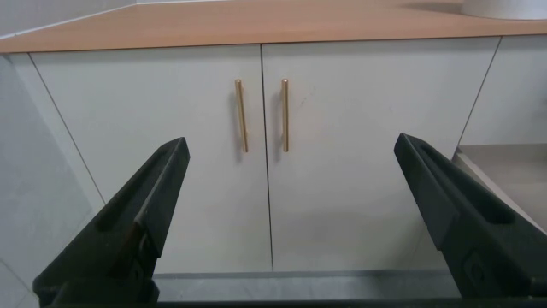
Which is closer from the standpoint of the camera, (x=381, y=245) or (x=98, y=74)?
(x=98, y=74)

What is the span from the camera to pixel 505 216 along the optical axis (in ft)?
0.256

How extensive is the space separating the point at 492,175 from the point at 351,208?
1.052ft

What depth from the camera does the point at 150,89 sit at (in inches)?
19.77

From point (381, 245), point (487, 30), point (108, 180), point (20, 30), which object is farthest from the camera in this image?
point (381, 245)

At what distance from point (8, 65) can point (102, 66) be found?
0.162 m

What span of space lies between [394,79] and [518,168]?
0.386 meters

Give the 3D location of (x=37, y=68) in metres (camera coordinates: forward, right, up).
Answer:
(0.481, -0.413, 0.155)

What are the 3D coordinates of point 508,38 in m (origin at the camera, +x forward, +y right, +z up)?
(0.455, 0.387, 0.194)

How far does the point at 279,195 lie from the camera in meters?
0.653

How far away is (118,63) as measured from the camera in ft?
1.557

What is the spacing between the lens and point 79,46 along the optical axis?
45.4 centimetres

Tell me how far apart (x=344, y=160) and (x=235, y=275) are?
1.793 feet

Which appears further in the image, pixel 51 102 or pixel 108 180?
pixel 108 180

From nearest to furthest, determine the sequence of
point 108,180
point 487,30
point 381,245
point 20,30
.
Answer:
point 487,30
point 20,30
point 108,180
point 381,245

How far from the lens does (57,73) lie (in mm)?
486

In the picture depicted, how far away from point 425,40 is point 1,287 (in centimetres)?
81.9

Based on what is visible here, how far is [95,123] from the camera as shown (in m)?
0.543

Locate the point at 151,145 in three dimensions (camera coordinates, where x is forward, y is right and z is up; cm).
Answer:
(57.0, -25.0, 2.4)

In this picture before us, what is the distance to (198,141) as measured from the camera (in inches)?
22.32

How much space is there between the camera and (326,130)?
0.554 meters

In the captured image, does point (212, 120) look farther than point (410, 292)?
No

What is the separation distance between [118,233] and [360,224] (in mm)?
708
